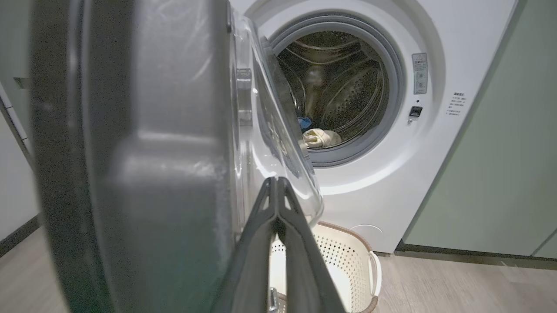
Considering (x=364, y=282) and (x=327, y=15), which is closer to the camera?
(x=327, y=15)

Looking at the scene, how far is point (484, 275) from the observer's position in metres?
0.654

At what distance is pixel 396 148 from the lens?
0.503 meters

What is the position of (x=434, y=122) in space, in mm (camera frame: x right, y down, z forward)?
(336, -64, 441)

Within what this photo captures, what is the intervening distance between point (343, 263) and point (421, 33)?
59.9 centimetres

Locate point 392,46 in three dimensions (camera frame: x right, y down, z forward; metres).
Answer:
(0.223, -0.204, 0.399)

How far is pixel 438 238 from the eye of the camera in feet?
2.009

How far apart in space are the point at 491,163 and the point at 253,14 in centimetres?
62.4

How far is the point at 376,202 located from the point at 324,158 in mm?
187

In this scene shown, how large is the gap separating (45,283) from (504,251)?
1371mm

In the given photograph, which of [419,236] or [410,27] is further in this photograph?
[419,236]

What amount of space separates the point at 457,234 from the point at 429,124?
384 millimetres

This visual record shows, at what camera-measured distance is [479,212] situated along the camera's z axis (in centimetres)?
54.6

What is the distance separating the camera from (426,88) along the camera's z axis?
1.398 ft

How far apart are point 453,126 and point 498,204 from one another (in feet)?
0.968

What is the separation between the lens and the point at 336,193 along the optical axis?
576 millimetres

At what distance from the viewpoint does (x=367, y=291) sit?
1.552 feet

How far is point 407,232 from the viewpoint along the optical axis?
621 mm

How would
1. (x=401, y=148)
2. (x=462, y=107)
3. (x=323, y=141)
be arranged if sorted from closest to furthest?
(x=462, y=107) < (x=401, y=148) < (x=323, y=141)

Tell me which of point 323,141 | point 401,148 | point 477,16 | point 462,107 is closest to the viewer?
point 477,16

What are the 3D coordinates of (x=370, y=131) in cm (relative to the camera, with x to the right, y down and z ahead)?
(22.7, -5.1, 50.8)

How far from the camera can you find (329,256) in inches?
24.87

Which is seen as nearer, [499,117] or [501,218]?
[499,117]
